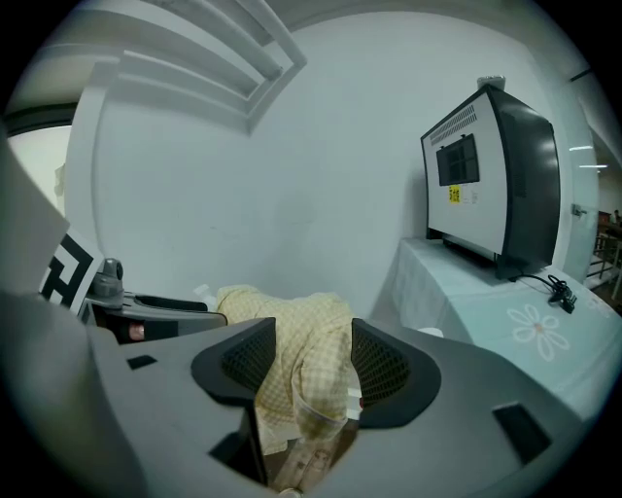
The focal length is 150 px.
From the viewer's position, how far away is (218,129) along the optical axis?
66.3 cm

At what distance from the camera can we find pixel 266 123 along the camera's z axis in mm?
816

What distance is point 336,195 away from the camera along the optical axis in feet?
2.615

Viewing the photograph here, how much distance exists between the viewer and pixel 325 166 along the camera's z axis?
0.773 metres

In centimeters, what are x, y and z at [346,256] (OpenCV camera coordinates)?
(21.2, 5.0, 86.9)

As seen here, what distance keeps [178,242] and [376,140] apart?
42.96 inches

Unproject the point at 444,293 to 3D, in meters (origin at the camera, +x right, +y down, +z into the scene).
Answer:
(0.301, 0.102, 0.257)

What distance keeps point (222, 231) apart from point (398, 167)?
1.012 m

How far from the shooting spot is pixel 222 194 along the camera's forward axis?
2.450ft

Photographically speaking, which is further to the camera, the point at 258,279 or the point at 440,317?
the point at 258,279

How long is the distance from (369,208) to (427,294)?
530 mm

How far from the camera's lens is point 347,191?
768 mm

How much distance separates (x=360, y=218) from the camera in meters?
0.782

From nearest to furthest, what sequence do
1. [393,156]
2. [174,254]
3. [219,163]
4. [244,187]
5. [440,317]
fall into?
[440,317], [174,254], [393,156], [219,163], [244,187]

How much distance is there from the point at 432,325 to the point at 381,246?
1.790ft

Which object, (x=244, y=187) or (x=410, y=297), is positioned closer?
(x=410, y=297)

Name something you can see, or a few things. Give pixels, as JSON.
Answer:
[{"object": "cloth", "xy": [301, 365]}]

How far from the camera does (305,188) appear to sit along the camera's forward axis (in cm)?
85.1
